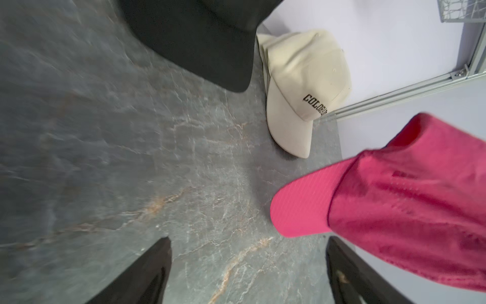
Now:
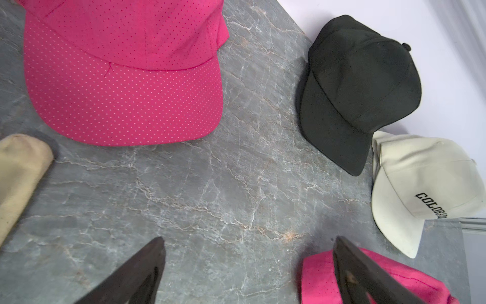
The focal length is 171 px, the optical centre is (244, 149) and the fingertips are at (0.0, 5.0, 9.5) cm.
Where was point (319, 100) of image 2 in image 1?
out of view
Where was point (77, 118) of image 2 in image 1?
out of view
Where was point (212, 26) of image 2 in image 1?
out of view
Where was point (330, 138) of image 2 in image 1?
[188, 40]
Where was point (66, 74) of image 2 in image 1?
out of view
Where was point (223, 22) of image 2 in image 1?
out of view
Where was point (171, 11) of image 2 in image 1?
out of view
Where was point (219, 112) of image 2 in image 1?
out of view
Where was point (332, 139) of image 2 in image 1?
[192, 42]
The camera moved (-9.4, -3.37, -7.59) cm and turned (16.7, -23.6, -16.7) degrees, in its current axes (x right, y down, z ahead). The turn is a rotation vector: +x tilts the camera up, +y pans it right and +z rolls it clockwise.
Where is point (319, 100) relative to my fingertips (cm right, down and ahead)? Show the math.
Same point in image 1: out of view, so can't triangulate
Depth by eye ~ 28.7 cm
Right of the camera ~ 12.5 cm
Down from the camera ~ -7.8 cm
From the fingertips = (right, down, depth) - fingertips = (12.5, -7.8, 28.7) - (0.0, 5.0, 9.5) = (12.5, -12.8, 19.2) cm
Between the fingers? no
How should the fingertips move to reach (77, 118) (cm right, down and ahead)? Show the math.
Same point in image 1: out of view, so can't triangulate
Depth by eye ~ 14.7 cm
Right of the camera ~ -14.4 cm
Down from the camera ~ -2.5 cm
From the fingertips = (right, down, depth) - fingertips = (-14.4, -2.5, 14.7) - (0.0, 5.0, 9.5) = (-14.4, -7.5, 5.2) cm
Between the fingers? no
